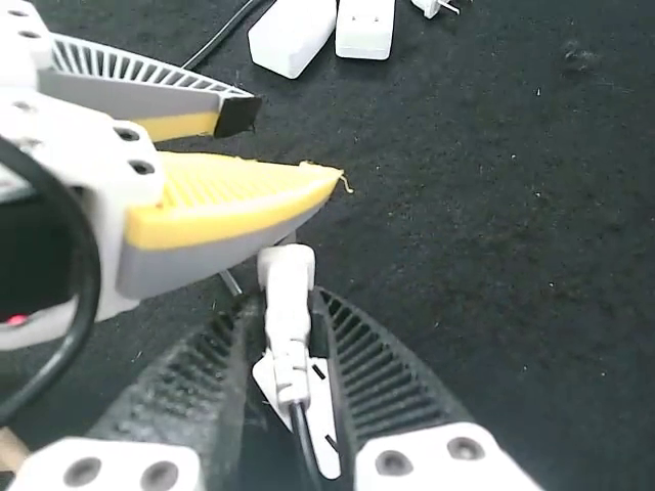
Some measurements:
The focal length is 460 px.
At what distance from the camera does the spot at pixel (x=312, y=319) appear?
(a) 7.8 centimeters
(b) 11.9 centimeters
b
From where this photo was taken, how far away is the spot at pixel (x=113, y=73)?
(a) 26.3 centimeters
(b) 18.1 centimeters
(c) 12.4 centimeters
c
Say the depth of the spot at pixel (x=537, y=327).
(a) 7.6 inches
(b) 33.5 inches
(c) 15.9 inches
a
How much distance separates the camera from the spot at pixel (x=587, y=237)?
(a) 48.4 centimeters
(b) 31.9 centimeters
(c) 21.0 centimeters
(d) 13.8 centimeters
c
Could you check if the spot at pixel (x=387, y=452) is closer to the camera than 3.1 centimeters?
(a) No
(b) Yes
a
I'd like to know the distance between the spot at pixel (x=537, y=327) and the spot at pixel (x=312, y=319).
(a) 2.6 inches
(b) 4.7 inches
b
